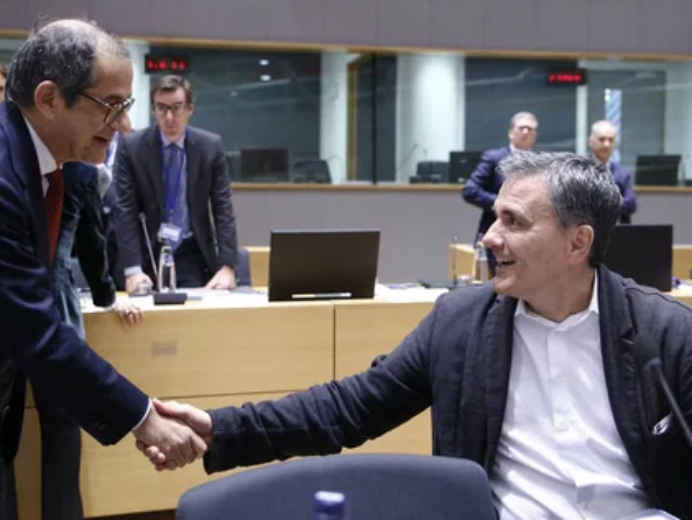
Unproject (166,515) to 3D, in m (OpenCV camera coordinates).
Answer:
(-0.70, 1.00, 3.61)

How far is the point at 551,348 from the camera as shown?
1794 mm

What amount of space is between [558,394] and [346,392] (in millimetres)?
411

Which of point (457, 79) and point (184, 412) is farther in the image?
point (457, 79)

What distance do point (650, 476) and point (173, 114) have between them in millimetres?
2853

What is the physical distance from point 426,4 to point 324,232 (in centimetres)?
502

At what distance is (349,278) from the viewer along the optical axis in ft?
11.9

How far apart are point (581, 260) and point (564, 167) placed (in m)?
0.19

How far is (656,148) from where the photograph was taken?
28.6ft

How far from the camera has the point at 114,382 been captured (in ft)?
5.87

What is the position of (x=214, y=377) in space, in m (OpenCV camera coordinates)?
(-0.49, 0.44, 3.46)

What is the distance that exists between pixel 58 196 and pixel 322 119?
6.38m

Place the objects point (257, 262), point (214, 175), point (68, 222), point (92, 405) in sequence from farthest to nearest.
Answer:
1. point (257, 262)
2. point (214, 175)
3. point (68, 222)
4. point (92, 405)

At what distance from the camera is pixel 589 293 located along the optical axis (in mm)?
1856

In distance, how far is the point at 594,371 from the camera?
1.76 meters

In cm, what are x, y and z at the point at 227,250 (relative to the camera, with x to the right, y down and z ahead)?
(-54, -4, 420)

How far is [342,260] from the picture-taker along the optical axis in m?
3.58

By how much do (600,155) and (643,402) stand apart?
4.48 metres

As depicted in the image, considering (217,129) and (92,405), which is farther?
(217,129)

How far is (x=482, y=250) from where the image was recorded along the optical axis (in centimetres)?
442

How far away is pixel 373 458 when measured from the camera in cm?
143

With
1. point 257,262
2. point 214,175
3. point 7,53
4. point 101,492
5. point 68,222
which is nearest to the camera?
point 68,222

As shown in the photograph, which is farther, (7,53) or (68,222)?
(7,53)
